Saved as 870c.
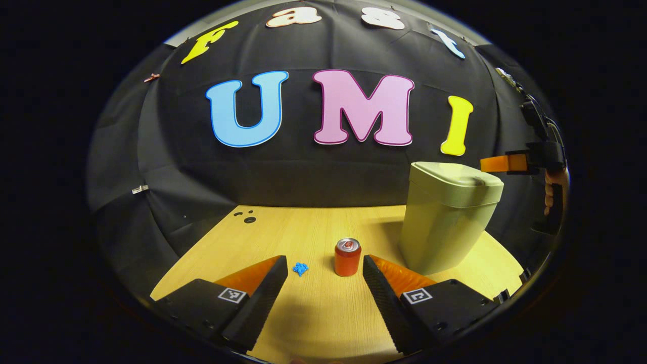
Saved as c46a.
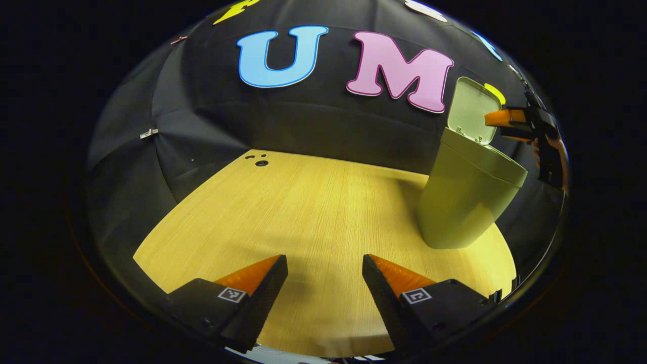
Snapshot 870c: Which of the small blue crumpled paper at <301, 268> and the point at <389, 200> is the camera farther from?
point at <389, 200>
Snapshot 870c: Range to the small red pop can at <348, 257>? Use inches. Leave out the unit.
12.4
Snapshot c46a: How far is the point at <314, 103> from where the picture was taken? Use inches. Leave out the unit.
19.1
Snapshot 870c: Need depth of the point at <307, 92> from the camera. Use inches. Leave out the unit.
18.1
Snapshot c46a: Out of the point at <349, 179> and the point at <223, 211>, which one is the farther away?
point at <349, 179>
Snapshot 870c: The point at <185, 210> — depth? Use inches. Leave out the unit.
22.2
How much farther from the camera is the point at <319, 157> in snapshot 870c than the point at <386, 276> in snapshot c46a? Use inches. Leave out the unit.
18.7
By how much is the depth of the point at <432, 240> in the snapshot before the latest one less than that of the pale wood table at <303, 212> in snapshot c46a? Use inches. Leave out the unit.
5.5
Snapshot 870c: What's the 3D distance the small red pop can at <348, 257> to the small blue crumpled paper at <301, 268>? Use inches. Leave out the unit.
5.2
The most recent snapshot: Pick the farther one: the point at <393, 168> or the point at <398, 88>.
point at <393, 168>
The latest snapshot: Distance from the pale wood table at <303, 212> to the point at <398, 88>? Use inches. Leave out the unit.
20.6
